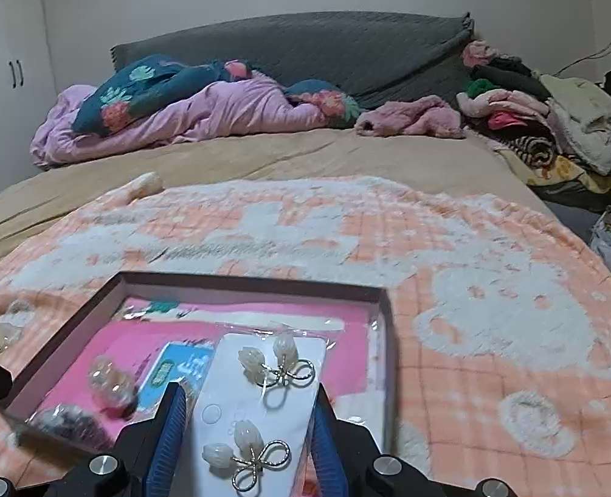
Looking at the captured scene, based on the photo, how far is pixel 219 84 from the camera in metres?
1.45

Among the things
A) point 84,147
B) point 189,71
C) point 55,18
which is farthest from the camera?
point 55,18

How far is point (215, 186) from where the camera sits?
0.81 meters

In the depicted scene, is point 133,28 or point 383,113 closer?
point 383,113

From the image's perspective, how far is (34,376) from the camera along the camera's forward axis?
25.7 cm

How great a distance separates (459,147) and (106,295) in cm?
119.9

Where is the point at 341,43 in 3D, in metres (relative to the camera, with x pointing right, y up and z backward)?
(0.233, 1.118, -1.814)

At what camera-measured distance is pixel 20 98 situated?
198.3 cm

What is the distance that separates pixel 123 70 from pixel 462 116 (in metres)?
1.64

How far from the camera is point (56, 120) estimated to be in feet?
4.72

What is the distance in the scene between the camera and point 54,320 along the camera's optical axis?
36.8cm

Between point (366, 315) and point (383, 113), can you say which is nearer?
point (366, 315)

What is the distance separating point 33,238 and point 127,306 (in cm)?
42.6

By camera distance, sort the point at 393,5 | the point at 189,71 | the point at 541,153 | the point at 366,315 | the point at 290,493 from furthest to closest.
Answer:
1. the point at 393,5
2. the point at 189,71
3. the point at 541,153
4. the point at 366,315
5. the point at 290,493

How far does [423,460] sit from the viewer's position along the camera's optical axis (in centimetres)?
22.0

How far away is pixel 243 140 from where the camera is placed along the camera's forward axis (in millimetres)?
1376

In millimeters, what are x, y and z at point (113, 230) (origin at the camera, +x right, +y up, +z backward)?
(-350, 42, -624)

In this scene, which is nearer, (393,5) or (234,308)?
(234,308)

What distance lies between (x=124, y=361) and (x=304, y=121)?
131.4 centimetres

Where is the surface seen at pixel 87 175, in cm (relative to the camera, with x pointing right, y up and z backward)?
(-76.2, 28.7, -115.7)

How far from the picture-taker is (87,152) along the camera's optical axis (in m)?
1.40

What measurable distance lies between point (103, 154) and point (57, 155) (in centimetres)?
24.5

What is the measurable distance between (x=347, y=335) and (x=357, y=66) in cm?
183.6
